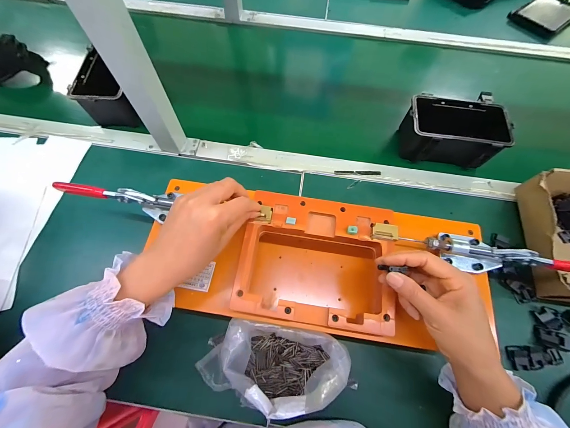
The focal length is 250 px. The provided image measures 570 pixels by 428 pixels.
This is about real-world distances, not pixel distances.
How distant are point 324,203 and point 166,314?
24.1 centimetres

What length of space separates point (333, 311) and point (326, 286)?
9.5 centimetres

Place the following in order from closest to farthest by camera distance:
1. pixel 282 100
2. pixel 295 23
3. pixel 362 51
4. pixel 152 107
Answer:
1. pixel 152 107
2. pixel 295 23
3. pixel 362 51
4. pixel 282 100

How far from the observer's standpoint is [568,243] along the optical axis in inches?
17.40

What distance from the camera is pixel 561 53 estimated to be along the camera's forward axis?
65.4 cm

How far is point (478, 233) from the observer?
36.5cm

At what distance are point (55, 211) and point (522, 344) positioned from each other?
815 mm

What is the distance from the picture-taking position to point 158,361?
14.36 inches

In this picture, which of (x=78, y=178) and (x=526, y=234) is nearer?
(x=526, y=234)

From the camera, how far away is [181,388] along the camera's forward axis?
1.221 ft

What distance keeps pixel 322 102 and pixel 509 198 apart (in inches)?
49.94

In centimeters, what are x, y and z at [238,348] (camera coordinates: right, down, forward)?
(-6.1, 17.8, 33.5)

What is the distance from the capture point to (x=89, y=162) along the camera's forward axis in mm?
494

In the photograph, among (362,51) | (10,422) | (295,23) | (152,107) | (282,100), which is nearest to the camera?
(10,422)

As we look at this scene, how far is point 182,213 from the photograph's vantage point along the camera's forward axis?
0.855 ft

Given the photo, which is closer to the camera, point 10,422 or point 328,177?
point 10,422

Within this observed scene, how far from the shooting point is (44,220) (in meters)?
0.445

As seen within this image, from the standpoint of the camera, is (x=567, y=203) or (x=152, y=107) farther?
(x=567, y=203)

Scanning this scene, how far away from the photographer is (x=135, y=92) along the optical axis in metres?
0.380

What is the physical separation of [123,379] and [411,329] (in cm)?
37.8

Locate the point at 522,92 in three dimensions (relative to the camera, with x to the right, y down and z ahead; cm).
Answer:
(145.4, -74.3, 154.3)

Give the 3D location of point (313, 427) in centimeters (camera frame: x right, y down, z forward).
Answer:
(3.4, 25.8, 30.6)

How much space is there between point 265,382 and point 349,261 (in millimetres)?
210
